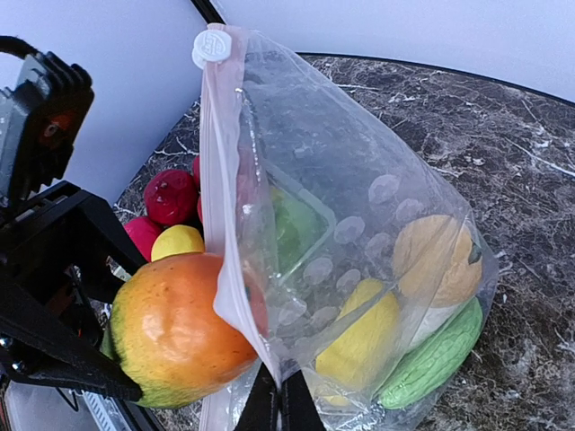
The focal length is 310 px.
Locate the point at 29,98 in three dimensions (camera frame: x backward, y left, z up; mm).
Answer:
(-71, 80, 38)

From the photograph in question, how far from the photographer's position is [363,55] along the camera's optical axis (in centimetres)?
55.4

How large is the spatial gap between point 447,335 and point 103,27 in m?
0.817

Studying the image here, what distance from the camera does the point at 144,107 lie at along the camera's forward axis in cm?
67.7

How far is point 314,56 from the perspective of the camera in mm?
603

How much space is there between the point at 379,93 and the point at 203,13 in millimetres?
537

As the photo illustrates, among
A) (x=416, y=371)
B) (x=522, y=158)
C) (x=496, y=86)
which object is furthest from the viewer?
(x=496, y=86)

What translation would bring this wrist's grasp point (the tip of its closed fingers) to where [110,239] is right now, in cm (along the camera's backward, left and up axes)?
(-4.9, 8.8, 4.0)

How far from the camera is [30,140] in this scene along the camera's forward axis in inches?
3.22

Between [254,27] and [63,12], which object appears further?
[254,27]

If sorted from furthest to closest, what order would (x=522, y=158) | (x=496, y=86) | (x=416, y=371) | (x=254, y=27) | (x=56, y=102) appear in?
(x=254, y=27) > (x=496, y=86) > (x=522, y=158) > (x=416, y=371) > (x=56, y=102)

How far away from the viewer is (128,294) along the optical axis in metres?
0.099

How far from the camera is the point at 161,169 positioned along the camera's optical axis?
0.638m

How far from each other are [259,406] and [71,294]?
0.512ft

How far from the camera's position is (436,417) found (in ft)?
0.751

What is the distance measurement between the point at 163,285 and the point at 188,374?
0.031 meters

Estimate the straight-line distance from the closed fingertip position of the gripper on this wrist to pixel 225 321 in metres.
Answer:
0.026

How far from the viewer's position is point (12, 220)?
10.9 centimetres

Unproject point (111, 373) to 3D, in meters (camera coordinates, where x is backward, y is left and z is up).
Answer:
(-0.098, 0.066, -0.062)

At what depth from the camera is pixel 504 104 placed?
350 mm

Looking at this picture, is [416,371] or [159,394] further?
[416,371]

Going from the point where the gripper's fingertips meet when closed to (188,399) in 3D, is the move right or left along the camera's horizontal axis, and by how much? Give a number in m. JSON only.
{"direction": "left", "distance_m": 0.036}

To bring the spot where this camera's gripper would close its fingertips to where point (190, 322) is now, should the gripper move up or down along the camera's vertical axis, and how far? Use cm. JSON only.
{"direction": "up", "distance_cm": 1.9}

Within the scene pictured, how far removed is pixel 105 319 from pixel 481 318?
1.837ft

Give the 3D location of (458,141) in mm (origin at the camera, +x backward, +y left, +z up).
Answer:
(-361, -243, 101)

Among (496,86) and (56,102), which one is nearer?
(56,102)

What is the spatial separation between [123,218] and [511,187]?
0.702 metres
